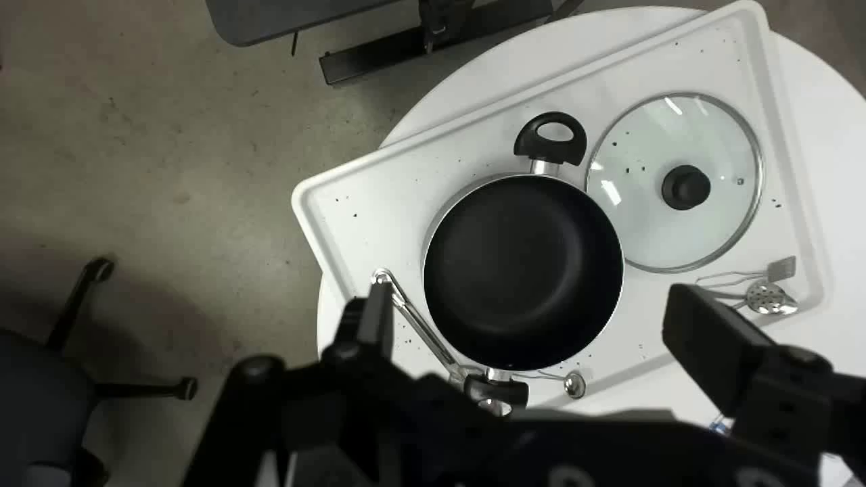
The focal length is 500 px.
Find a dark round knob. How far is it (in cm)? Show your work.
Pixel: (687, 181)
Edge pixels: (675, 168), (694, 205)
Size in pixels = √((694 - 675)² + (205 - 168)²) = 42 px
Actual size ≈ 5.7 cm
Depth = focal length × actual size / size in pixels = 500 × 5.7 / 42 = 67.9 cm
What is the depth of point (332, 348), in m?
0.116
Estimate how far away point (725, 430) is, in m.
0.754
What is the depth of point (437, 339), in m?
0.717
